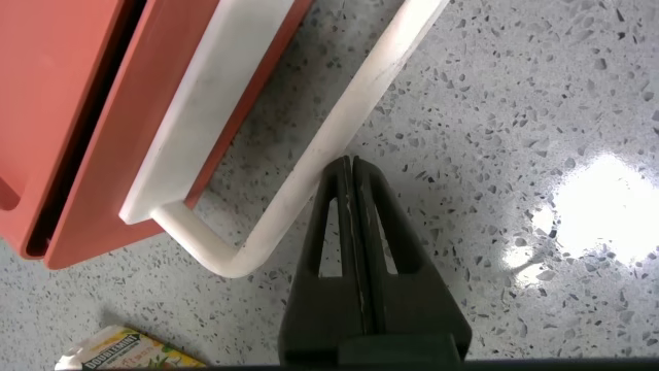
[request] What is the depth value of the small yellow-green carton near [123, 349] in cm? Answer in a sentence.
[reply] The scene depth at the small yellow-green carton near [123, 349] is 19.5 cm.
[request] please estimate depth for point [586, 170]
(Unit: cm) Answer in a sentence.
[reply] The camera is separated from point [586, 170] by 12.4 cm.
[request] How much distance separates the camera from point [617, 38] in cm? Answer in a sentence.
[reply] The distance from the camera to point [617, 38] is 11.6 cm.
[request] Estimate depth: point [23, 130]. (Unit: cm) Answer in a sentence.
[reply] The distance from the camera to point [23, 130] is 11.4 cm.
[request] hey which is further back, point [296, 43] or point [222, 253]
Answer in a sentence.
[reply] Between point [296, 43] and point [222, 253], the object deeper in the scene is point [296, 43].
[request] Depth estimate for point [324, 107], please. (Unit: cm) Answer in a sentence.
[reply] The depth of point [324, 107] is 15.4 cm.
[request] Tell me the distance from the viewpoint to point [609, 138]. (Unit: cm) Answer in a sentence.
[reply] The z-distance from the camera to point [609, 138] is 12.0 cm.
